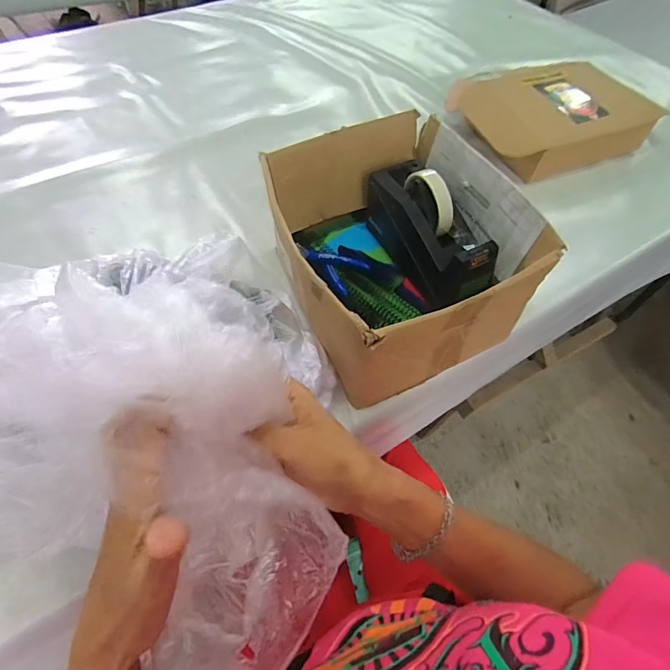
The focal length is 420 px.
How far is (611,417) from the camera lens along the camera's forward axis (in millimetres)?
1293

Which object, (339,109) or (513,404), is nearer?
(339,109)

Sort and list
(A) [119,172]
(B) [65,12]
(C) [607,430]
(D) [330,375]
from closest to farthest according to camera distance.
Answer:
(D) [330,375]
(A) [119,172]
(C) [607,430]
(B) [65,12]

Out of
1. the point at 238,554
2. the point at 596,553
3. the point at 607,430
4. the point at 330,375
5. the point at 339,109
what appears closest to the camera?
the point at 238,554

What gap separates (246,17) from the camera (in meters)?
1.038

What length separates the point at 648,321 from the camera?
1443mm

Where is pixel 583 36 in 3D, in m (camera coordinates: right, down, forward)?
(0.591, -0.710, 0.997)

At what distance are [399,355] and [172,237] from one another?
0.418 m

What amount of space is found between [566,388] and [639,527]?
16.60 inches

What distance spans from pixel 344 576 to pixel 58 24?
225.7 cm

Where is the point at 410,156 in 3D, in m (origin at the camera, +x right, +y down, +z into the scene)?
(0.104, -0.245, 0.575)

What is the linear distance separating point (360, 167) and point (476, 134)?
0.948 feet

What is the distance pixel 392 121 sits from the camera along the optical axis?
1.774 ft

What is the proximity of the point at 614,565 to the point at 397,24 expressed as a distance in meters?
1.464

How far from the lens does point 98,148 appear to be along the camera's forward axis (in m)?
0.752

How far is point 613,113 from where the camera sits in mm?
714

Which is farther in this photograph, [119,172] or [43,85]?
[43,85]

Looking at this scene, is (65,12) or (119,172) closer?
(119,172)

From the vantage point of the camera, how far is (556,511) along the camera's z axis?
1152mm

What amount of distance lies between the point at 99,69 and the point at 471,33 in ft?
3.111

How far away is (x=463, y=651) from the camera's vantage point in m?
0.256

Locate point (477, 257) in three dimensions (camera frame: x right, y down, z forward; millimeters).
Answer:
(160, -87, 471)

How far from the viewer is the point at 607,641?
0.719 ft
